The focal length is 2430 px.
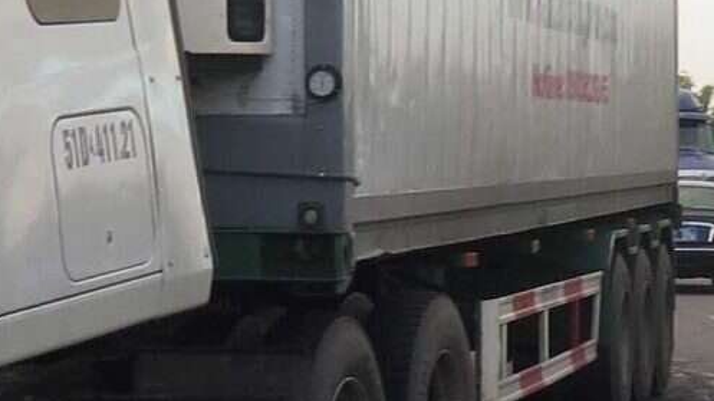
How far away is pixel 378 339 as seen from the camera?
9.29 m

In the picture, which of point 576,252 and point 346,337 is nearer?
point 346,337

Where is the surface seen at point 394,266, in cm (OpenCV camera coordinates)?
(15, 26, 944)

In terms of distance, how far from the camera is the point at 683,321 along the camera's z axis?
1001 inches

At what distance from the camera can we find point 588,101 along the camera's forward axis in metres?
13.3

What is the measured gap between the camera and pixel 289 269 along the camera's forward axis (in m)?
7.90

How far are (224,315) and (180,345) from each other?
228 millimetres

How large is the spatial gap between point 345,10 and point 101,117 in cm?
163

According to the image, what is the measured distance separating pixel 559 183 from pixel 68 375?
5.31 m

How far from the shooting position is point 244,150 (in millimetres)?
7912

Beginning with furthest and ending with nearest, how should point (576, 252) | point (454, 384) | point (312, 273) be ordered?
point (576, 252)
point (454, 384)
point (312, 273)

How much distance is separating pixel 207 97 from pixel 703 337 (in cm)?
1548

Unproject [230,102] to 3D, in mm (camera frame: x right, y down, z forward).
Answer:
(-413, -319, 7924)

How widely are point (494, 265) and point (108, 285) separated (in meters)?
4.90

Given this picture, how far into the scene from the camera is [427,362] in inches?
369

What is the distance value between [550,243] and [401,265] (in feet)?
11.0

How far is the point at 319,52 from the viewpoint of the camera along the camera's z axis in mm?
7921

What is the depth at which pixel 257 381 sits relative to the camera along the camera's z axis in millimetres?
7920

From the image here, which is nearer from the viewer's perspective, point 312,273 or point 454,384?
point 312,273

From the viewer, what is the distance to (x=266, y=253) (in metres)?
7.91

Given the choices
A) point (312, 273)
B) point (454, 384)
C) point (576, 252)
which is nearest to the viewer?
point (312, 273)

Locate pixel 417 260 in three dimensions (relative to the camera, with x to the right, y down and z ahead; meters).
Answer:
(0.24, 0.24, 9.63)
